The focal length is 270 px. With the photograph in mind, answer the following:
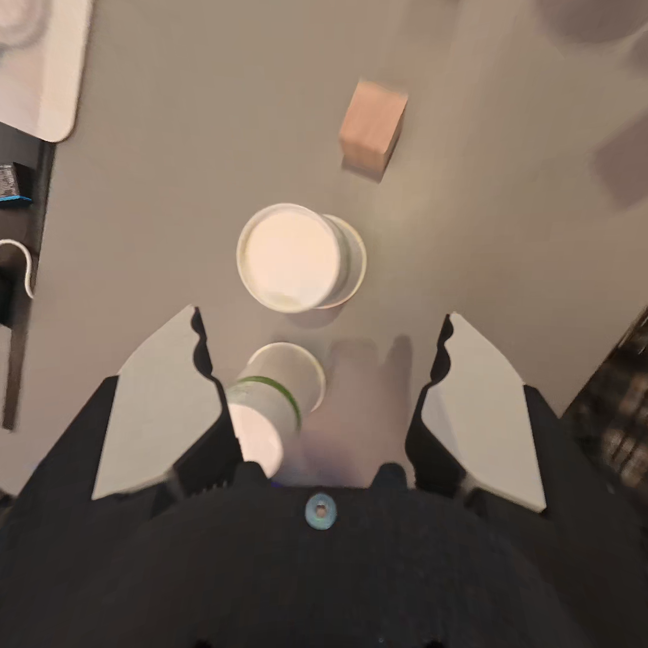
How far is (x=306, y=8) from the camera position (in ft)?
0.746

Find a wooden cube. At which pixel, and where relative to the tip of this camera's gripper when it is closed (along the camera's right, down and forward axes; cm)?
(373,128), offset (3.8, -13.6, 5.9)

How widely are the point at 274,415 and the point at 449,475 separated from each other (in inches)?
5.86

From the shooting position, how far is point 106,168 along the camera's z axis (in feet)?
0.933

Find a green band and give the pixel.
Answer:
[283, 392]

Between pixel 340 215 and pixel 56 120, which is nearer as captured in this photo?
pixel 340 215

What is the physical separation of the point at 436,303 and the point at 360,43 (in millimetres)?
229

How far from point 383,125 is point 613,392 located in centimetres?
38.2

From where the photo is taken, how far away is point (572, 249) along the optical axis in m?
0.229

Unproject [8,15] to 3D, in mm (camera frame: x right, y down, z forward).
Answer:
(-300, -294, 259)

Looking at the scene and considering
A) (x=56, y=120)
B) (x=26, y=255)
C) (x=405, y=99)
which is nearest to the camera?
(x=405, y=99)

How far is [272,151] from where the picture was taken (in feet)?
0.834

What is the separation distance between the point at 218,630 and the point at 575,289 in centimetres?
31.3

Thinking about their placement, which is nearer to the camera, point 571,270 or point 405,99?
point 405,99

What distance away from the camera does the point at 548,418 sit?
0.072m

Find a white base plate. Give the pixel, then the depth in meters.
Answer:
(38,66), 0.271 meters

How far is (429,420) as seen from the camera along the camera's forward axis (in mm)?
70

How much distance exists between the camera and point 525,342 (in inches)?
9.86

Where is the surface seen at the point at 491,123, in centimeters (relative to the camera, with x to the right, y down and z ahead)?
(13.6, -16.3, 22.2)

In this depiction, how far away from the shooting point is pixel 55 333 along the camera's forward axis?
1.115 feet
